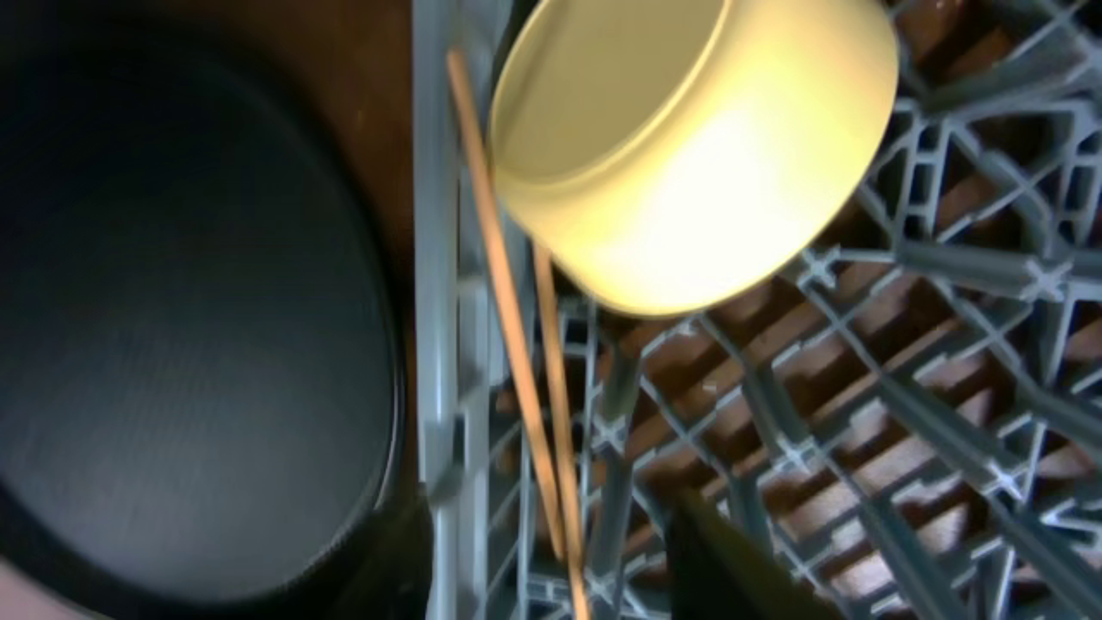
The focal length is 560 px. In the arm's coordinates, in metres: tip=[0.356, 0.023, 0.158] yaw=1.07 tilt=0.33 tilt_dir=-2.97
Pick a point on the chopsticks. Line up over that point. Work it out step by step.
Chopsticks: at (515, 345)
Where the gripper would land: (623, 326)
Error right in the image ≈ -0.035 m
Error up in the image ≈ 0.002 m
Image right, in the arm's axes = (cos(yaw), sin(yaw)) = (cos(1.07), sin(1.07)) = (0.480, 0.877)
Image up, in the arm's axes = (-sin(yaw), cos(yaw)) = (-0.877, 0.480)
Move = error right · image right + error up · image up = -0.035 · (0.480, 0.877) + 0.002 · (-0.877, 0.480) = (-0.019, -0.030) m
Target = tip + move = (0.356, 0.023) + (-0.019, -0.030) = (0.337, -0.007) m
Distance to move = √((-0.019)² + (-0.030)²) = 0.036 m
Lined up to begin with (within 0.02 m)? 0.036 ≥ 0.02, so no
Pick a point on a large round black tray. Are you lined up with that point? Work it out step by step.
Large round black tray: at (174, 310)
Where the gripper would land: (623, 326)
Error right in the image ≈ -0.254 m
Error up in the image ≈ -0.005 m, after correcting for the viewing angle (in raw pixels, the point is above the landing spot)
Image right, in the arm's axes = (cos(yaw), sin(yaw)) = (cos(1.07), sin(1.07)) = (0.480, 0.877)
Image up, in the arm's axes = (-sin(yaw), cos(yaw)) = (-0.877, 0.480)
Move = error right · image right + error up · image up = -0.254 · (0.480, 0.877) + (-0.005) · (-0.877, 0.480) = (-0.118, -0.225) m
Target = tip + move = (0.356, 0.023) + (-0.118, -0.225) = (0.238, -0.202) m
Distance to move = √((-0.118)² + (-0.225)²) = 0.254 m
Lined up (within 0.02 m)? 0.254 ≥ 0.02, so no
